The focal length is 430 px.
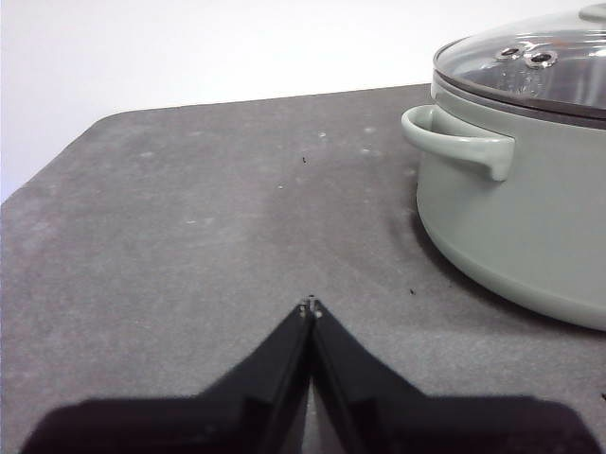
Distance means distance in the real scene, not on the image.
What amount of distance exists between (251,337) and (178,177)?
0.29m

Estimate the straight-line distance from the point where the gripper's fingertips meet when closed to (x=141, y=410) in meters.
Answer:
0.08

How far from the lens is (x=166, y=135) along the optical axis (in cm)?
65.2

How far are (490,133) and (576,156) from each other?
0.04 m

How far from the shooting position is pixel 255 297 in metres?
0.32

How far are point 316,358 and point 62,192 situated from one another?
0.50 meters

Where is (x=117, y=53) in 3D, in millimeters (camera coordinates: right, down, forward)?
(-320, -291, 720)

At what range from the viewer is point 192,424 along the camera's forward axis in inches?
2.09

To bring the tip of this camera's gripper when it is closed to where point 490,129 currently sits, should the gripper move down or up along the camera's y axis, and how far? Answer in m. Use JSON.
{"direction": "up", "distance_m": 0.081}

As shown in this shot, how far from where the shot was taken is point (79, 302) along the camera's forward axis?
1.084 feet

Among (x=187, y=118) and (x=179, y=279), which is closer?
(x=179, y=279)

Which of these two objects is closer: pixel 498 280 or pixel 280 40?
pixel 498 280

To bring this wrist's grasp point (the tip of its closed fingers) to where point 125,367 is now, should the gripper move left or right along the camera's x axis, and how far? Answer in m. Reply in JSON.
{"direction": "left", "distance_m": 0.117}

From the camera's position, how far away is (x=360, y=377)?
0.09 metres

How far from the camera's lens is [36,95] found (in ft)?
2.42

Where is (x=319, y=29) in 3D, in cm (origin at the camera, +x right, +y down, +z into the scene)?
(1.6, -33.2, 72.3)

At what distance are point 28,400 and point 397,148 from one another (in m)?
0.44

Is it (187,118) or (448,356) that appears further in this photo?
(187,118)

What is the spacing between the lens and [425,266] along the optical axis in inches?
13.07

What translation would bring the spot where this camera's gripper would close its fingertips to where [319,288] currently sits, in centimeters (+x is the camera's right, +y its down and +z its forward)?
(0.7, 1.9, 18.9)

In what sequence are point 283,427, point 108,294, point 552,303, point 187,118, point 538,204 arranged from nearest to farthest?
point 283,427, point 538,204, point 552,303, point 108,294, point 187,118

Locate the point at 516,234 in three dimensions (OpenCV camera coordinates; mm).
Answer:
(117, 4, 245)

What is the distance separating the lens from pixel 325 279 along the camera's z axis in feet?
1.08

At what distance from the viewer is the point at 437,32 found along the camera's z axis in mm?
735

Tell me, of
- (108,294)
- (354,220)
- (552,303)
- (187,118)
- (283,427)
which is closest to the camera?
(283,427)

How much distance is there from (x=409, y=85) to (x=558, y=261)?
591 mm

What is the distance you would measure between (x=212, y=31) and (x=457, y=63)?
0.53 meters
